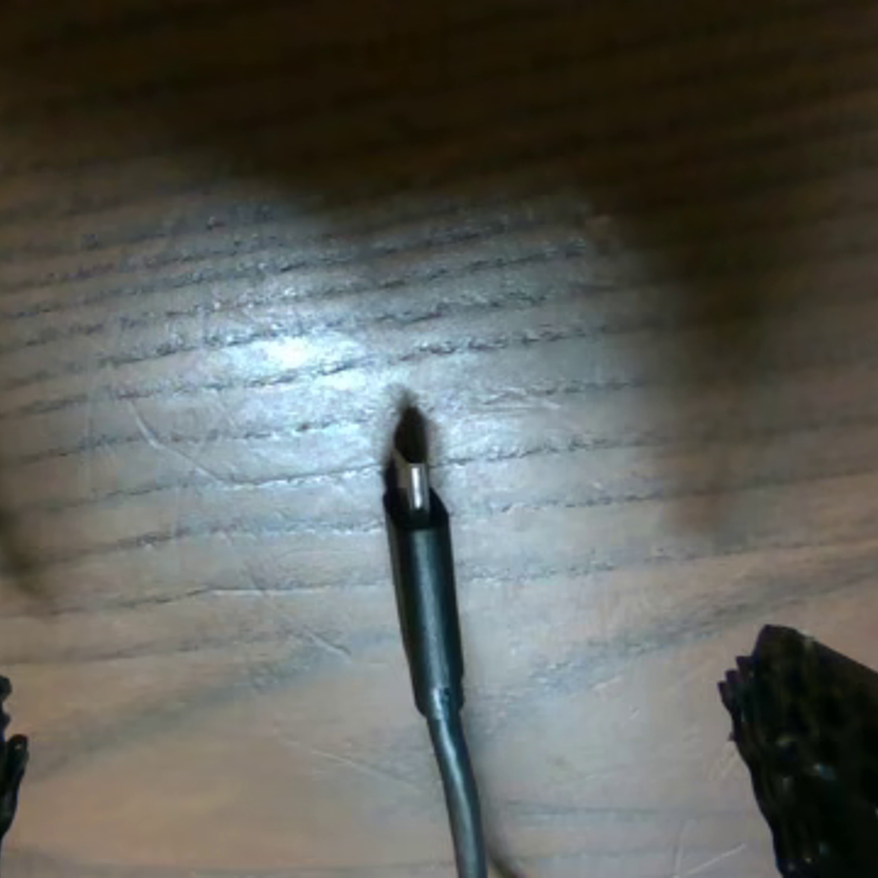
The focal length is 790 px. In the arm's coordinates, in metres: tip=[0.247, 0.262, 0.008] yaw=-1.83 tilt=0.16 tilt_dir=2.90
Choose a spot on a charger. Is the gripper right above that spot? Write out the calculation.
Charger: at (420, 586)
Spot straight below the gripper: (343, 608)
Offset right in the image ~ 0.011 m
Offset up in the image ~ 0.007 m
Image right, in the arm's axes = (cos(yaw), sin(yaw)) = (cos(-1.83), sin(-1.83)) = (-0.256, -0.967)
Image up, in the arm's axes = (-sin(yaw), cos(yaw)) = (0.967, -0.256)
Move = offset right * image right + offset up * image up = 0.011 * (-0.256, -0.967) + 0.007 * (0.967, -0.256) = (0.004, -0.012) m
Goal = tip + move = (0.247, 0.262) + (0.004, -0.012) = (0.251, 0.250) m
Distance to move = sqrt(0.004**2 + (-0.012)**2) = 0.013 m
Lined up (within 0.02 m)? 0.013 < 0.02, so yes
